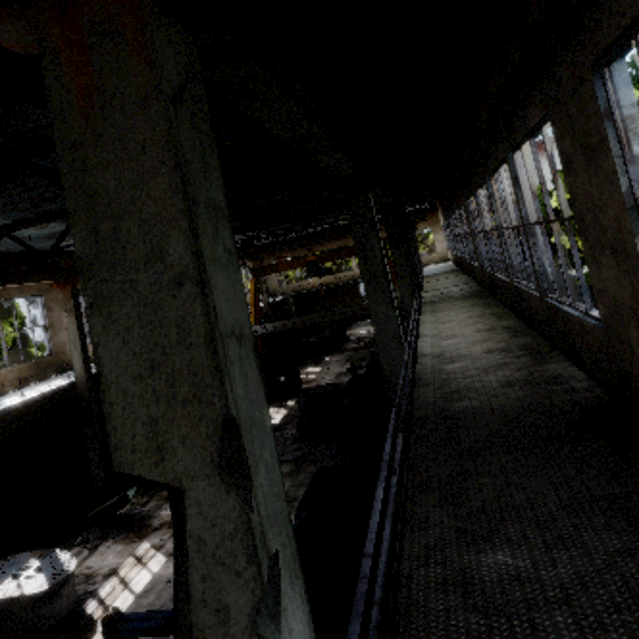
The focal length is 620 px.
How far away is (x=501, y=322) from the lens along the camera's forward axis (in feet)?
51.0

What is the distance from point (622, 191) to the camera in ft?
17.7

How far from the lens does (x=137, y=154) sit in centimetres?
216

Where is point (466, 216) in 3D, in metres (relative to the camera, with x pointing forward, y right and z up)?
(24.26, 5.81, 4.13)

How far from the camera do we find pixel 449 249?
2137 inches

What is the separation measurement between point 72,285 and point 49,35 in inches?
888

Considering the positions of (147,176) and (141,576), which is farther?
(141,576)

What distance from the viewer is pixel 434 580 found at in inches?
188

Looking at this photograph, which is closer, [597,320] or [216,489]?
[216,489]

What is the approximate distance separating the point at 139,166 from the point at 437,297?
23882 mm

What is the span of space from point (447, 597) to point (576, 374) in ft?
18.7

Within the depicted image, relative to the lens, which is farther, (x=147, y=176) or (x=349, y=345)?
(x=349, y=345)

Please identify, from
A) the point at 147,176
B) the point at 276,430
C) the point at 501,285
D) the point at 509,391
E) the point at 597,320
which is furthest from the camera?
the point at 276,430

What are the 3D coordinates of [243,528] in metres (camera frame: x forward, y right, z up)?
(2.26, -0.26, -0.69)

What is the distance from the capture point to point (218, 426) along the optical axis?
223 cm

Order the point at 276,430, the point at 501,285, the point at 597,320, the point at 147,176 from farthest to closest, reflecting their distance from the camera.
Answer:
the point at 276,430
the point at 501,285
the point at 597,320
the point at 147,176

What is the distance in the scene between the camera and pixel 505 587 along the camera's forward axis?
449cm

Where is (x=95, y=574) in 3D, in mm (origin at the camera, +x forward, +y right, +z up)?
(16605, -5643, -6230)

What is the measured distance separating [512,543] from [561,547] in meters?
0.35

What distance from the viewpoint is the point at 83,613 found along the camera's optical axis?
48.3ft

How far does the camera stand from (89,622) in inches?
562

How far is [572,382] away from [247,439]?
301 inches

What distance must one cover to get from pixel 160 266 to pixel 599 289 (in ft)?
20.2
